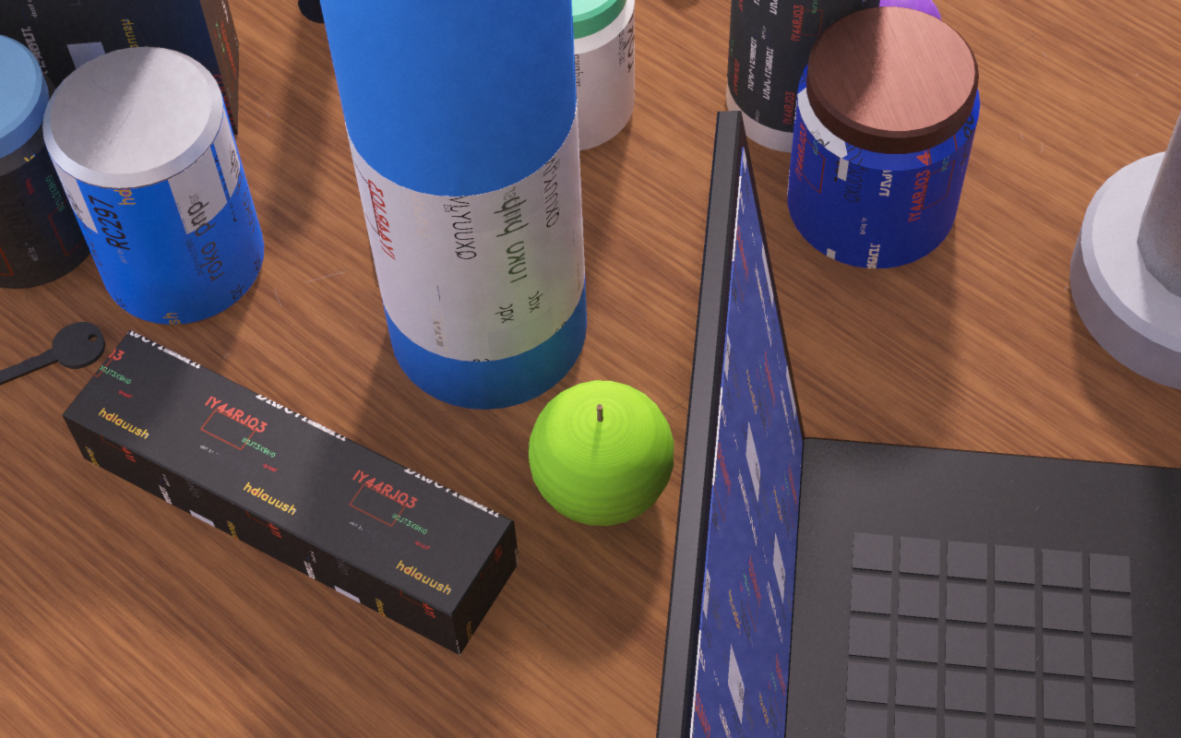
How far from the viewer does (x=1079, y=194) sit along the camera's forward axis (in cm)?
89.9

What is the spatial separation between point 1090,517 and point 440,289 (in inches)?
11.08

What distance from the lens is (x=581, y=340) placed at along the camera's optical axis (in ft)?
2.808

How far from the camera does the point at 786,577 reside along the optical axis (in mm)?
754

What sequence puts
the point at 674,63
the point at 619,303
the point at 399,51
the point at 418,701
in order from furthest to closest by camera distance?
the point at 674,63, the point at 619,303, the point at 418,701, the point at 399,51

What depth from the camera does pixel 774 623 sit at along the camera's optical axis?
71.8 cm

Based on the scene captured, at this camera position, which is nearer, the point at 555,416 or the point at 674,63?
the point at 555,416

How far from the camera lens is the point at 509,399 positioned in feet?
2.763

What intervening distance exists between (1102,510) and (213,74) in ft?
1.436

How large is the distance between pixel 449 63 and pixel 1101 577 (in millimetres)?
341

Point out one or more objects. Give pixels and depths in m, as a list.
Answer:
- jar (882,136): 0.798 m
- key (63,351): 0.864 m

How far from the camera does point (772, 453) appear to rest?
0.715 meters

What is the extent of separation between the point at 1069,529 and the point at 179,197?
15.29 inches

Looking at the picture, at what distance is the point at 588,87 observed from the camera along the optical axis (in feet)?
2.869

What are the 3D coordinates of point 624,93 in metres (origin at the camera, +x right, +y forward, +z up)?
(0.016, 0.898, 0.127)

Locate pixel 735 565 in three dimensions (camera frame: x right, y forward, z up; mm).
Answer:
(47, 623, -63)

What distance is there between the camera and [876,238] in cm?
85.3

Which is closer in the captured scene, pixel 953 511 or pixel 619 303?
pixel 953 511
